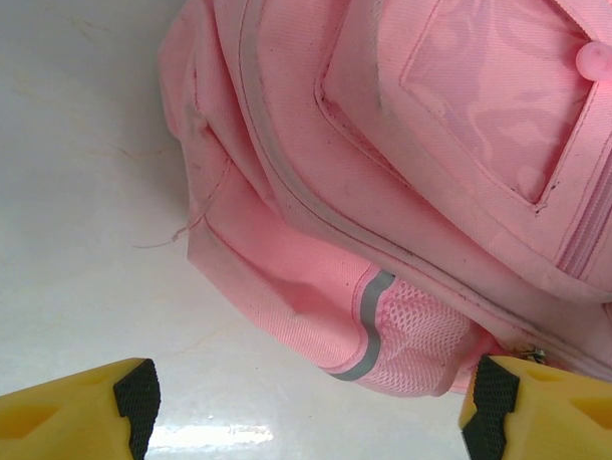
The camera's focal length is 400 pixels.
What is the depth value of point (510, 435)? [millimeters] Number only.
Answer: 79
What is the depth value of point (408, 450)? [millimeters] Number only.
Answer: 268
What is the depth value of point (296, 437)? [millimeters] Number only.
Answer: 217
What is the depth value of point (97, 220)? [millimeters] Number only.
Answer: 158
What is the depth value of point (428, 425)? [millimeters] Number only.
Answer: 277
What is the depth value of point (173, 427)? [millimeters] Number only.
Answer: 180
